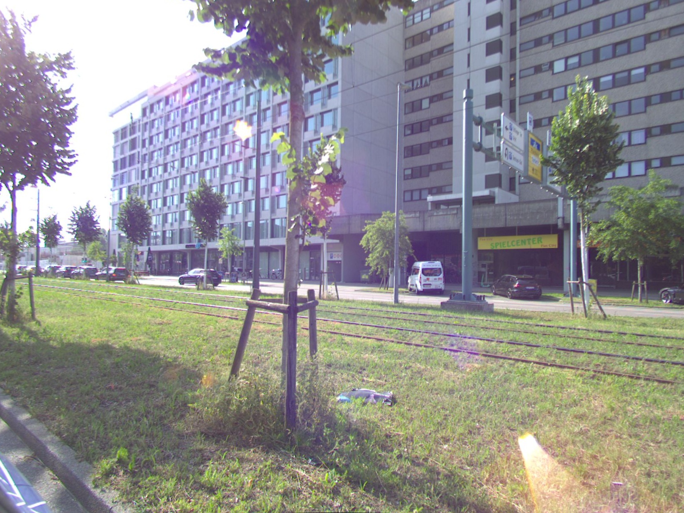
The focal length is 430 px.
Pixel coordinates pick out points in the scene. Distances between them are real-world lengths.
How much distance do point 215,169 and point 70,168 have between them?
54453 mm

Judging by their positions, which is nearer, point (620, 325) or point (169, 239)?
point (620, 325)

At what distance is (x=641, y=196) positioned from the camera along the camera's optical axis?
23.0 m

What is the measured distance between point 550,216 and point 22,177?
30.6m

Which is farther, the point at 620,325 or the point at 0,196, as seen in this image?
the point at 620,325

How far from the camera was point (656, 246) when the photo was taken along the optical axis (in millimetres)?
22407

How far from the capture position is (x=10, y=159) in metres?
9.70

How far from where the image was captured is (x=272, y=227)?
5360cm

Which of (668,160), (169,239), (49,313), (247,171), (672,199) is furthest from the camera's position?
(169,239)

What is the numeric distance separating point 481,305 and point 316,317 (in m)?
5.67

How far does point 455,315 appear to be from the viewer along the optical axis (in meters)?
12.6

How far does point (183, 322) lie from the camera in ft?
33.3

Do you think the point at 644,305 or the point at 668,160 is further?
the point at 668,160

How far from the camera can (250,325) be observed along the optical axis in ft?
32.5

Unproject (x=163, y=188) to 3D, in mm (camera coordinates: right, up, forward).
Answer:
(-30351, 11216, 72527)

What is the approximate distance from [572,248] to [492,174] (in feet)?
65.8

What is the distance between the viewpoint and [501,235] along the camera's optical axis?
40.1 metres

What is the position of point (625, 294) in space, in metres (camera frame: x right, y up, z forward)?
(19.12, -2.46, 28.81)

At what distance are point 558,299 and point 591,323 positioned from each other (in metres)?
15.8

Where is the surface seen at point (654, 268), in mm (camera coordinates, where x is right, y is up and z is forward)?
(31226, -1159, 42689)

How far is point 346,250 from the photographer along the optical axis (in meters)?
46.2

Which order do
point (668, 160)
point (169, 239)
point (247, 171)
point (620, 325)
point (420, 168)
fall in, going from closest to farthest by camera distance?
point (620, 325)
point (668, 160)
point (420, 168)
point (247, 171)
point (169, 239)

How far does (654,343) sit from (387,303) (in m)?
10.0
